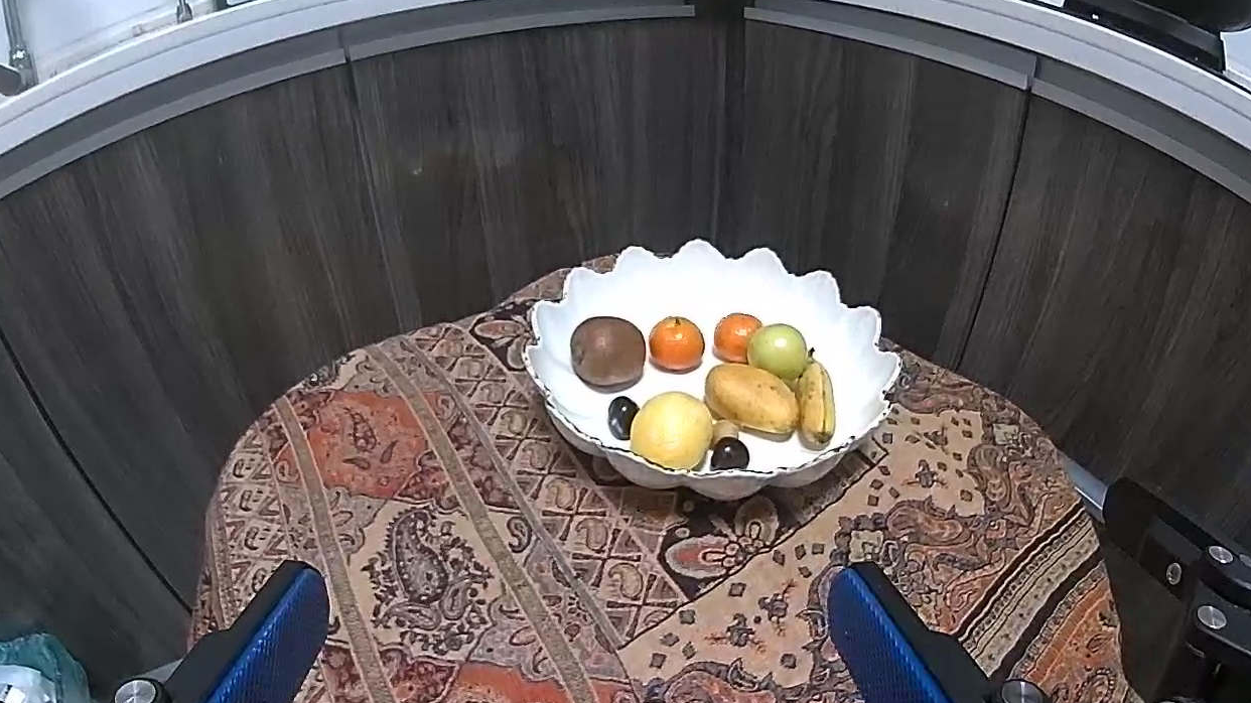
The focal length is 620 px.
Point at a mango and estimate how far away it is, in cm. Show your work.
Position in the image: (749, 399)
Edge pixels: (708, 378), (798, 420)
Size in pixels = √((798 − 708)² + (420 − 378)²) = 99 px
Actual size ≈ 7.4 cm
Depth = focal length × actual size ÷ size in pixels = 620 × 7.4 ÷ 99 = 46.3 cm
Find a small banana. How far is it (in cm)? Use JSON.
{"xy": [818, 404], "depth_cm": 43.2}
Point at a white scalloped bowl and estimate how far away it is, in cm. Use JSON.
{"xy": [862, 335], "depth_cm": 47.0}
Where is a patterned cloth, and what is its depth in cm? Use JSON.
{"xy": [484, 615], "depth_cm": 35.4}
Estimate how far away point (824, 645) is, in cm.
32.3
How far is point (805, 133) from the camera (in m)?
0.614
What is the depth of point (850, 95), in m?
0.540
